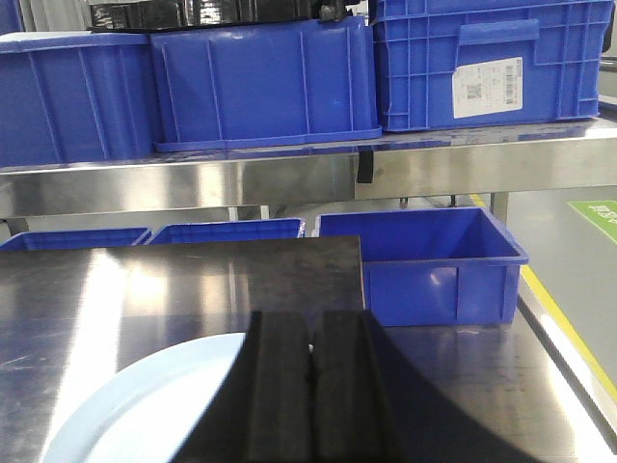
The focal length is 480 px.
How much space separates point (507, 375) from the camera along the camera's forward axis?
3.255 ft

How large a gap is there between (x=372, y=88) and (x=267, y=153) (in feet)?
0.647

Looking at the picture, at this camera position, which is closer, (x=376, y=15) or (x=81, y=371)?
(x=81, y=371)

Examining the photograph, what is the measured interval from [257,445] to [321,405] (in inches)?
0.60

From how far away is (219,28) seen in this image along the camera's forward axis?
2.279ft

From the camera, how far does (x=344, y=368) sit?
0.096 m

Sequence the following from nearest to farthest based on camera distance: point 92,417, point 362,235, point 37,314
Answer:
point 92,417
point 37,314
point 362,235

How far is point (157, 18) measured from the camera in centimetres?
69.0

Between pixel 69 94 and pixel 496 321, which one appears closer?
pixel 69 94

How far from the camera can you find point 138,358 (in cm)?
39.9

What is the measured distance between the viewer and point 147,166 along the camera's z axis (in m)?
0.592

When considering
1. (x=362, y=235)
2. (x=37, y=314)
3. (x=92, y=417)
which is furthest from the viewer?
(x=362, y=235)

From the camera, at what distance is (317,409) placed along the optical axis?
8.5 centimetres

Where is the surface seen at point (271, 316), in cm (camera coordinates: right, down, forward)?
(-0.9, 2.2, 11.3)

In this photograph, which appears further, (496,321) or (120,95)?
(496,321)

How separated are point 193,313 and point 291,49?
1.353 ft

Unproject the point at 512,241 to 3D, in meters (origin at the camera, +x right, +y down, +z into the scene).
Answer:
(0.479, 0.046, 1.154)

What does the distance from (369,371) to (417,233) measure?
1256 millimetres

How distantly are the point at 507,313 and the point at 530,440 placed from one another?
386 mm

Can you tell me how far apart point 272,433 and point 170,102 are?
723 millimetres

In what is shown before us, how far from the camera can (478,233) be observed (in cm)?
131.0

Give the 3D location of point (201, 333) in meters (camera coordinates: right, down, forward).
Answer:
(-0.096, 0.099, 0.430)

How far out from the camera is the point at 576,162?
55.7 cm
